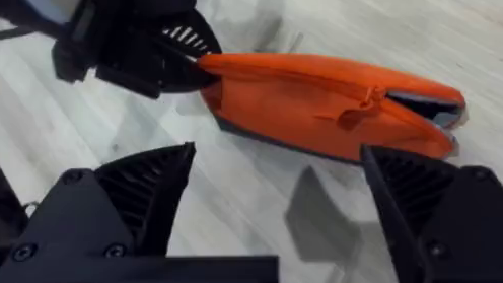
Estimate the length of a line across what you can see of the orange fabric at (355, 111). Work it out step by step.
Physical size ~ 18.1 cm
Edges: (221, 81), (440, 130)
Size in the image = sqrt((440 - 221)**2 + (130 - 81)**2) = 224 px
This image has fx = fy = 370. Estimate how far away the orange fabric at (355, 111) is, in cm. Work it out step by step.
Distance from the camera = focal length * physical size / size in the image = 370 * 18.1 / 224 = 29.9 cm
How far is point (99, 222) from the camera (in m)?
0.12
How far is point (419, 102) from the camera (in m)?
0.27
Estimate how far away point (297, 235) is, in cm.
35.3
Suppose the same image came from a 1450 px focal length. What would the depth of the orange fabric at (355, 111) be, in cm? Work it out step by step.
Distance from the camera = focal length * physical size / size in the image = 1450 * 18.1 / 224 = 117.2 cm
